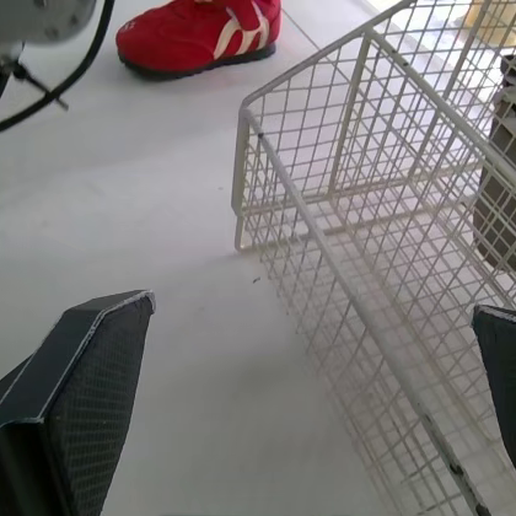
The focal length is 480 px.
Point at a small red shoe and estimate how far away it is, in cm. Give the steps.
Position in the image: (186, 37)
Endpoints: (117, 44), (278, 29)
Size in the image = √((278 − 117)² + (44 − 29)²) = 162 px
Actual size ≈ 15.2 cm
Depth = focal length × actual size / size in the image = 480 × 15.2 / 162 = 45.0 cm
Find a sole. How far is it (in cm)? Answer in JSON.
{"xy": [152, 74], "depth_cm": 42.8}
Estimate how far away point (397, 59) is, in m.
0.239
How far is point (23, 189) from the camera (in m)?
0.339
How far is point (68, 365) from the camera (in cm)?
6.6
